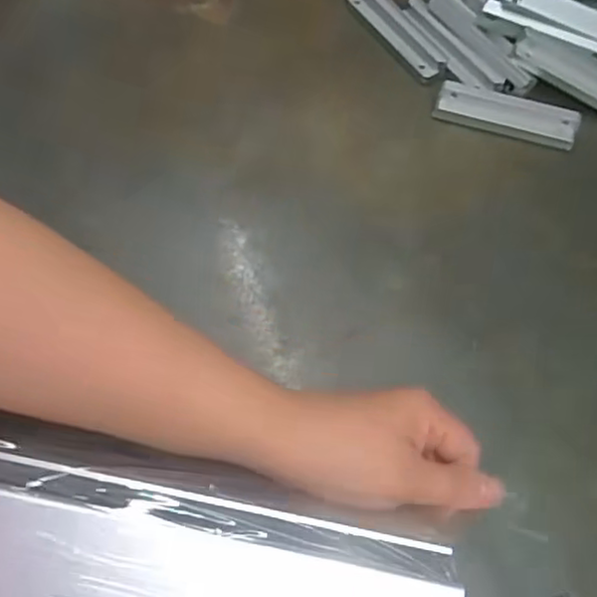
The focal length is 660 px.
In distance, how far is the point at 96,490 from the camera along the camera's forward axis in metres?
0.27

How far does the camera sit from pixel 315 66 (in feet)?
1.65

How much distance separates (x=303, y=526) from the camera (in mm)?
273

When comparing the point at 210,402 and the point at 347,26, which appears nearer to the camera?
the point at 210,402

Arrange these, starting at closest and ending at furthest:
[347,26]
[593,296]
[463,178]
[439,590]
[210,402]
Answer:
[439,590]
[210,402]
[593,296]
[463,178]
[347,26]

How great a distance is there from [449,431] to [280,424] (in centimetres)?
8.5

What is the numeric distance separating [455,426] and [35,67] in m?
0.40

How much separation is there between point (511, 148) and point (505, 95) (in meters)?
0.04

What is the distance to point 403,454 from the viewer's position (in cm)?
30.5

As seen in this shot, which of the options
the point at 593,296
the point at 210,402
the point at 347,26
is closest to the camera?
the point at 210,402

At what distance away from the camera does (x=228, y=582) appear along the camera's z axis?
25.9 cm

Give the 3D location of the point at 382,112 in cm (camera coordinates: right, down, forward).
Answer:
(6.1, -13.4, 47.8)

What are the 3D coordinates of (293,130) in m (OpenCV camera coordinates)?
(-0.003, -0.120, 0.476)

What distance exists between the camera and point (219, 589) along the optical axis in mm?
258

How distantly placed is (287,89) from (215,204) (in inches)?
4.54

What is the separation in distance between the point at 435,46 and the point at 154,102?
0.21 metres

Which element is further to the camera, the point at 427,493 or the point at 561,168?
the point at 561,168

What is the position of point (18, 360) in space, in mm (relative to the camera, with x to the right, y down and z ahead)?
(-117, 26, 281)

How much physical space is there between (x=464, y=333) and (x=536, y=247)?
0.265 ft

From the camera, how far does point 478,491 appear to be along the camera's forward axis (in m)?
0.32

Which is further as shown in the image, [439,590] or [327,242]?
[327,242]

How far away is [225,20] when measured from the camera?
0.53 meters

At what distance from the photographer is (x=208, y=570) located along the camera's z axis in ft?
0.86
